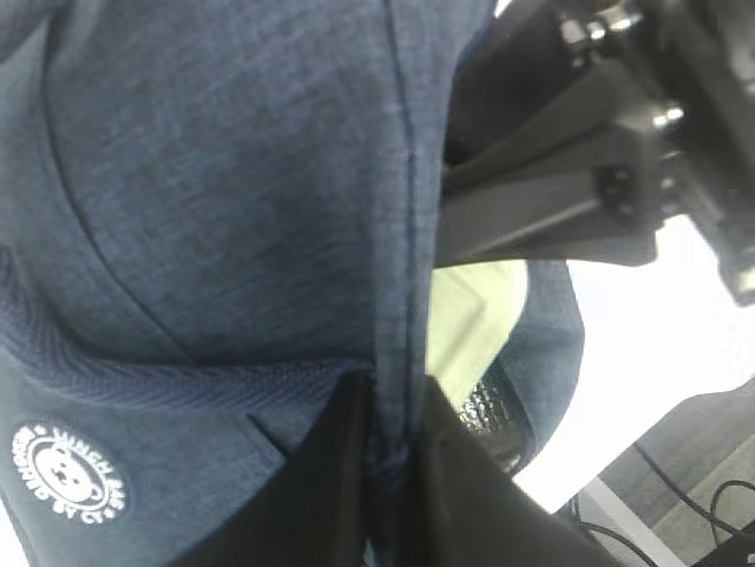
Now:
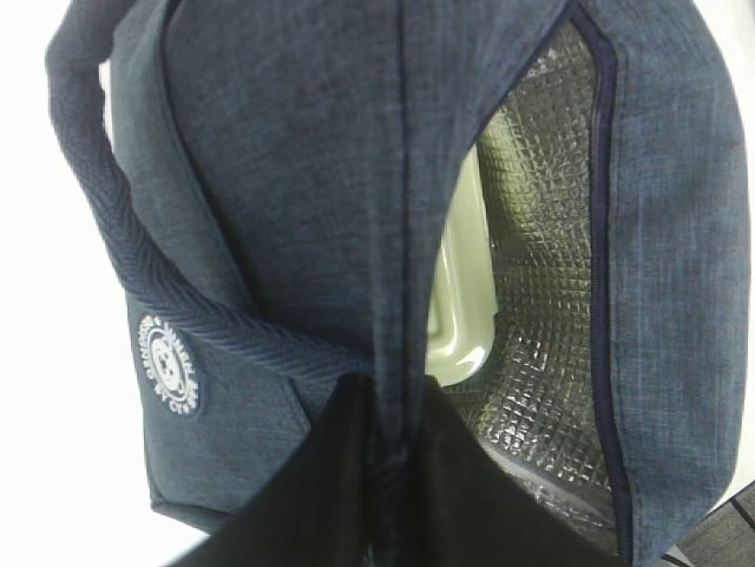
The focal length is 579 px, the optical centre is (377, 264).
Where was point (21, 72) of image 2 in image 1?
out of view
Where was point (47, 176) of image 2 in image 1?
out of view
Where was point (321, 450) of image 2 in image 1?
on the gripper
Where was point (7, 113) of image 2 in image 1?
out of view
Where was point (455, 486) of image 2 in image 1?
on the gripper
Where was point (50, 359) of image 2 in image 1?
out of view
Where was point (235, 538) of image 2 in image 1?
on the gripper
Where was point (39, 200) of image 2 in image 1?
out of view
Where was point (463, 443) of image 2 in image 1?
on the gripper
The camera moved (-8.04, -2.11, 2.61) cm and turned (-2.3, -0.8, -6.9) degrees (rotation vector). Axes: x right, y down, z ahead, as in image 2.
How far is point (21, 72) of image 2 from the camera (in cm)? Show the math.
In image 1: out of view, so can't triangulate
Depth by eye ≈ 23.0 cm
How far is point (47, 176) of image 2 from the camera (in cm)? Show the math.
In image 1: out of view, so can't triangulate
Depth by eye ≈ 23.4 cm
